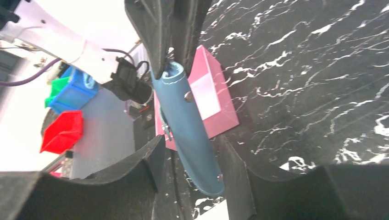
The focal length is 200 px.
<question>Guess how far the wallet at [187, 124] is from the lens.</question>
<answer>127 mm.</answer>
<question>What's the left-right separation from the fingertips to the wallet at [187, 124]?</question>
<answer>Right: 3 mm.</answer>
